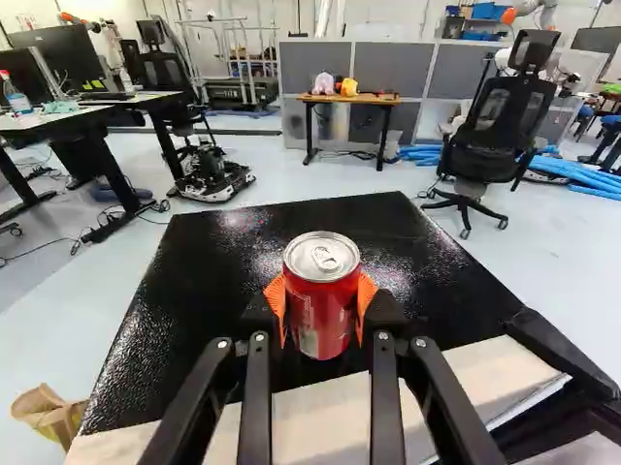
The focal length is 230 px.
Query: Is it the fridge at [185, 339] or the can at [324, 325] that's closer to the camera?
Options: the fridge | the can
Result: the can
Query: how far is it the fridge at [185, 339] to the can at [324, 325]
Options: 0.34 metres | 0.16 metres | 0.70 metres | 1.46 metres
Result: 0.16 metres
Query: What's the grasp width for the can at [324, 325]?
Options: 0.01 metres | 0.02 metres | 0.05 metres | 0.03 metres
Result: 0.05 metres
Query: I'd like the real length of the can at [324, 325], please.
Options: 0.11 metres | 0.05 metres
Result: 0.11 metres
